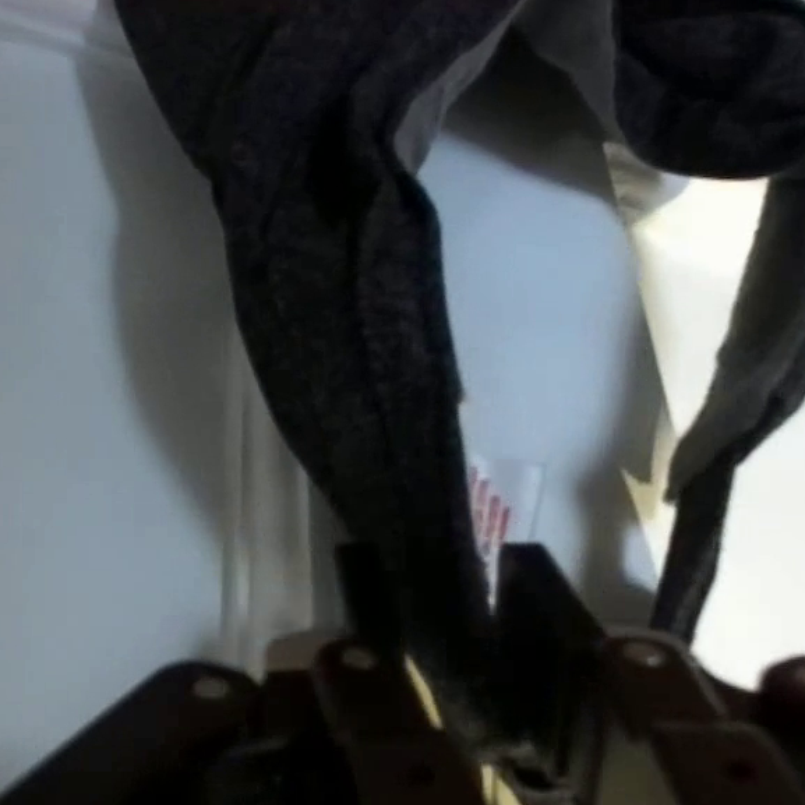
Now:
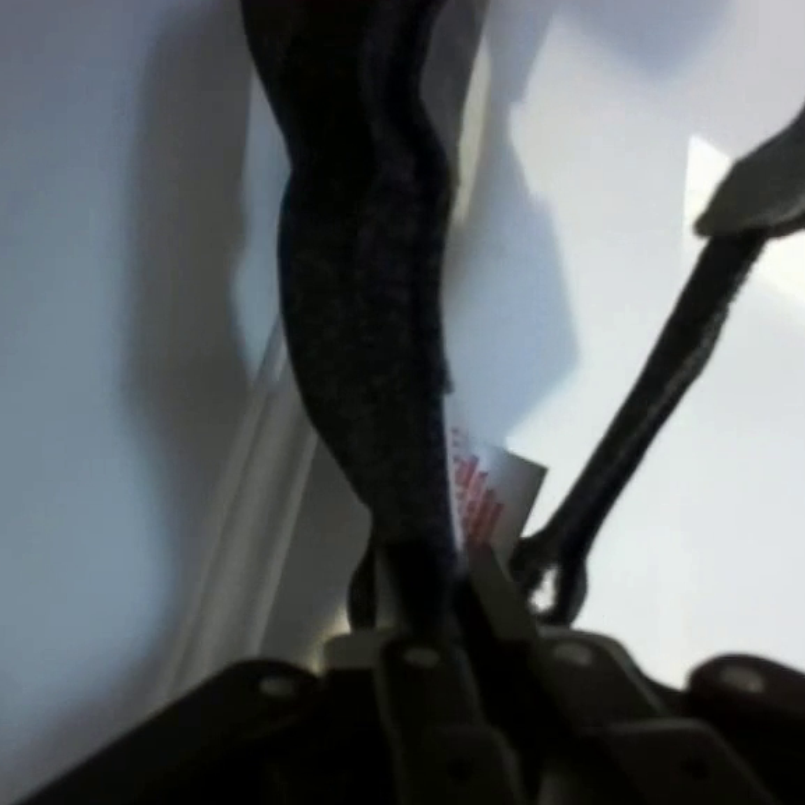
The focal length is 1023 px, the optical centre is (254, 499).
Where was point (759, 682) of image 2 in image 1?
on the gripper
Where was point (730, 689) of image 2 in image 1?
on the gripper
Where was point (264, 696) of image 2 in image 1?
on the gripper
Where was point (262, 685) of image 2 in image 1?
on the gripper
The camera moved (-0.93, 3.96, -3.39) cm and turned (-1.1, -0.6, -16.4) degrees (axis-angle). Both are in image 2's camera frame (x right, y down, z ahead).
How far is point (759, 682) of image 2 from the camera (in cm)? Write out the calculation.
Match in image 1: it moves with the camera, so can't triangulate
Depth ≈ 11.9 cm
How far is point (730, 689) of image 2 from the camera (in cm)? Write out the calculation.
Match in image 1: it moves with the camera, so can't triangulate
Depth ≈ 11.8 cm
